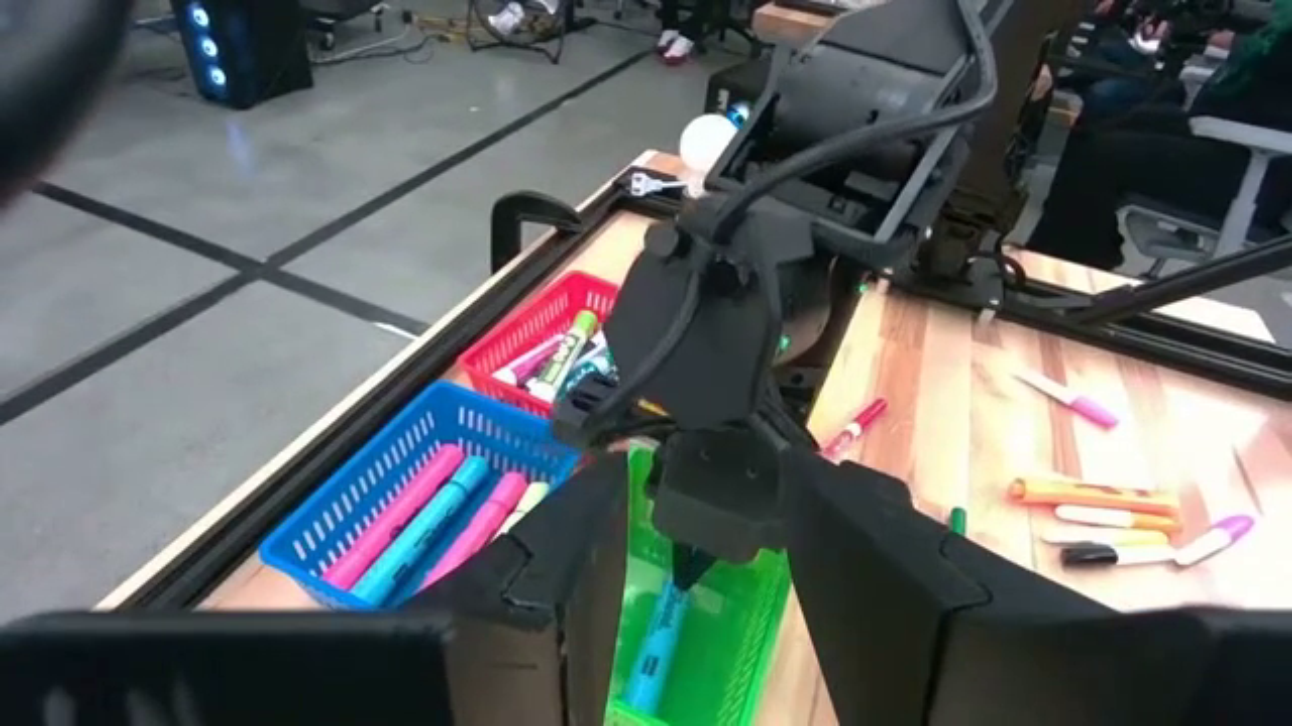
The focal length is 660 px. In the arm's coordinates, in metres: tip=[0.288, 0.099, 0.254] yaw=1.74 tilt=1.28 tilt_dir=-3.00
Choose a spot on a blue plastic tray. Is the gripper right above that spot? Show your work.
Blue plastic tray: at (451, 414)
Spot straight below the gripper: below the picture
Error right in the picture: about -0.129 m
Error up in the picture: about 0.254 m
Picture right, in the arm's axes = (cos(yaw), sin(yaw)) = (cos(1.74), sin(1.74)) = (-0.168, 0.986)
Picture up, in the arm's axes = (-sin(yaw), cos(yaw)) = (-0.986, -0.168)
Move = error right * picture right + error up * picture up = -0.129 * (-0.168, 0.986) + 0.254 * (-0.986, -0.168) = (-0.229, -0.170) m
Goal = tip + move = (0.288, 0.099) + (-0.229, -0.170) = (0.059, -0.071) m
Distance to move = sqrt((-0.229)^2 + (-0.170)^2) = 0.285 m
Lined up (within 0.02 m)? 0.285 >= 0.02, so no
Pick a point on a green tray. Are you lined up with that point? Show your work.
Green tray: at (737, 595)
Spot straight below the gripper: below the picture
Error right in the picture: about 0.059 m
Error up in the picture: about 0.158 m
Picture right, in the arm's axes = (cos(yaw), sin(yaw)) = (cos(1.74), sin(1.74)) = (-0.168, 0.986)
Picture up, in the arm's axes = (-sin(yaw), cos(yaw)) = (-0.986, -0.168)
Move = error right * picture right + error up * picture up = 0.059 * (-0.168, 0.986) + 0.158 * (-0.986, -0.168) = (-0.166, 0.032) m
Goal = tip + move = (0.288, 0.099) + (-0.166, 0.032) = (0.122, 0.131) m
Distance to move = sqrt((-0.166)^2 + 0.032^2) = 0.169 m
Lined up (within 0.02 m)? 0.169 >= 0.02, so no
